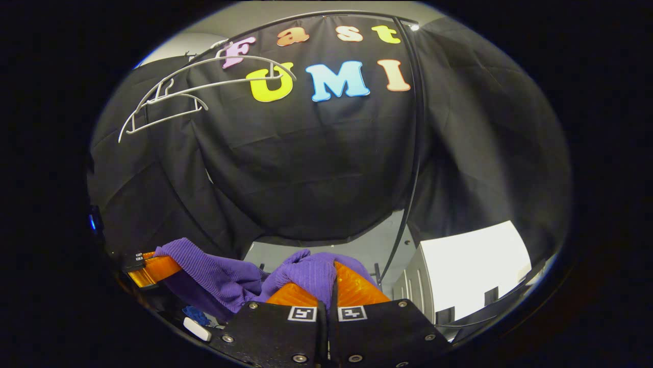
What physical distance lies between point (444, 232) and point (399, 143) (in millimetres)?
765

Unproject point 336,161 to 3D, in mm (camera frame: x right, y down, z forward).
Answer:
(62, -195, 1060)

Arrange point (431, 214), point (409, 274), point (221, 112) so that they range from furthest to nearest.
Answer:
point (431, 214) → point (221, 112) → point (409, 274)

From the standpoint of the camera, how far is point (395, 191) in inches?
50.09

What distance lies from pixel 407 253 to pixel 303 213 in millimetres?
839

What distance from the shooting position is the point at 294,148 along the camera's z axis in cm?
99.2

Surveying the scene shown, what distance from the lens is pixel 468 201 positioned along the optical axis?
25.81 inches

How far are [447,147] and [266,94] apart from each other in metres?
1.20

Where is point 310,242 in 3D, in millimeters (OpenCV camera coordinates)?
(-143, 528, 1345)

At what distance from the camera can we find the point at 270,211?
1178 millimetres

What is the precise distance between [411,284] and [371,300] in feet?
1.77

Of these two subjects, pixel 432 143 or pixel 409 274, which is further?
pixel 432 143

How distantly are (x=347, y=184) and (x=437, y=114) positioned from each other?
0.87 meters

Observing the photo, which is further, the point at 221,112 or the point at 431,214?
the point at 431,214

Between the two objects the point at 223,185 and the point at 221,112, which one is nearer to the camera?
the point at 221,112

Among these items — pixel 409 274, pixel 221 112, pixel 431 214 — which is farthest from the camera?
pixel 431 214

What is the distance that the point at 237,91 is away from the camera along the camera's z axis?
2.594 ft

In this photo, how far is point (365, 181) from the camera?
1.16 m

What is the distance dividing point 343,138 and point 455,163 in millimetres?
734

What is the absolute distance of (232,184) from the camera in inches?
40.79

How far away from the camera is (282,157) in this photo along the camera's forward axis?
39.60 inches

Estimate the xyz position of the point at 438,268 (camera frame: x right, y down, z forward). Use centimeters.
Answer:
(31.5, 25.9, 33.4)

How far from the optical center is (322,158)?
1039 mm
